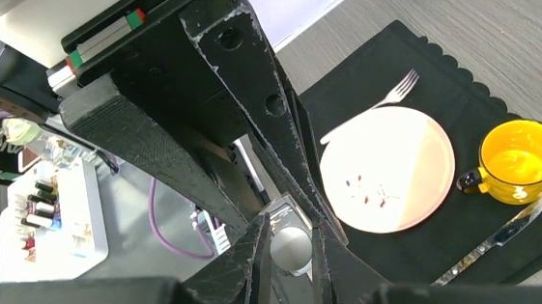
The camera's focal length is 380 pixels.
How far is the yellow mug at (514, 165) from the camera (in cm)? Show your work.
True size ≈ 10.5 cm
Edge pixels: (494, 197), (541, 124)
Size in the image = √((541 - 494)² + (197 - 124)²) = 87 px
Depth = focal length × true size / size in the image = 380 × 10.5 / 87 = 45.9 cm
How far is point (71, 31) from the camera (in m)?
0.122
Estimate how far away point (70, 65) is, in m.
0.122
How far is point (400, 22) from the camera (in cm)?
68.9
